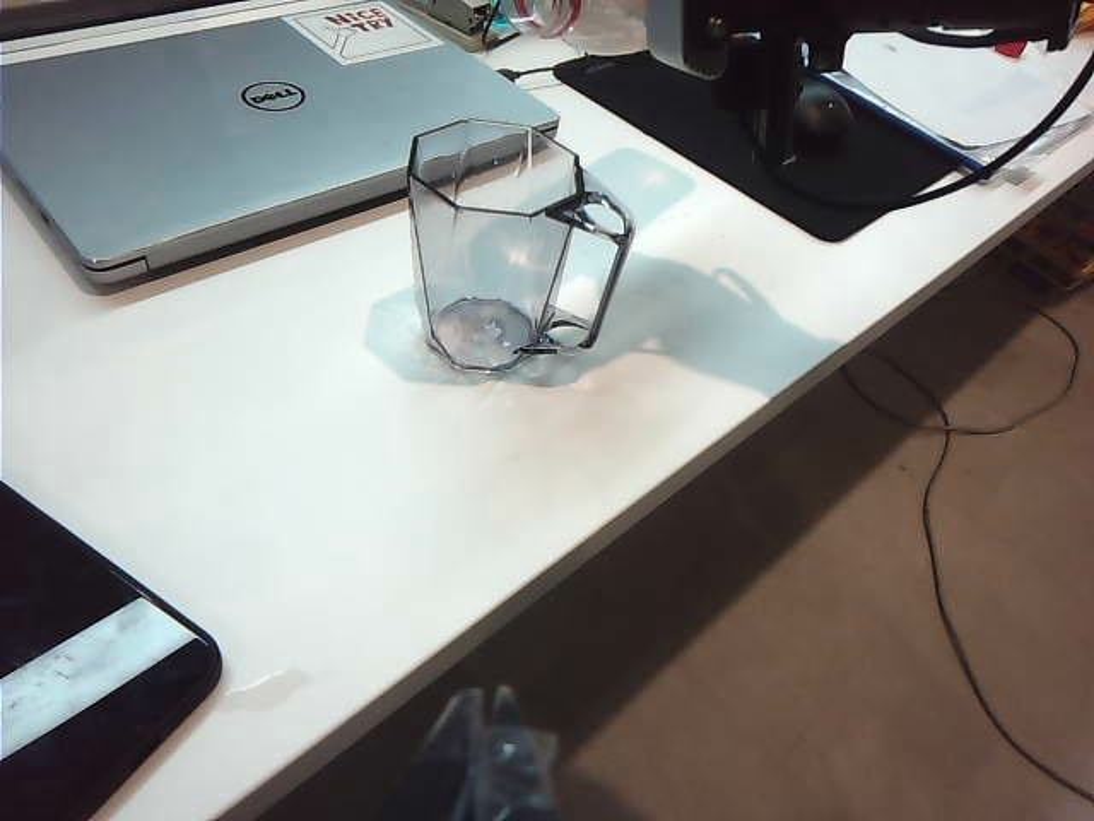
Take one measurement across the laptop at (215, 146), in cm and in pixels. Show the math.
Physical size ≈ 32.4 cm
Edges: (19, 182), (522, 91)
Apparent size = √((522 − 19)² + (182 − 91)²) = 511 px
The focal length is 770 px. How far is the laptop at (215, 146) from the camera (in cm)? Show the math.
Distance from the camera = focal length × physical size / apparent size = 770 × 32.4 / 511 = 48.8 cm
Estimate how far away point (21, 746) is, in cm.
25.1
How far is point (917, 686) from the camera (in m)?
1.156
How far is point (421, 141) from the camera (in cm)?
35.1
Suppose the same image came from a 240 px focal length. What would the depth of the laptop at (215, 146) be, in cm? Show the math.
Distance from the camera = focal length × physical size / apparent size = 240 × 32.4 / 511 = 15.2 cm
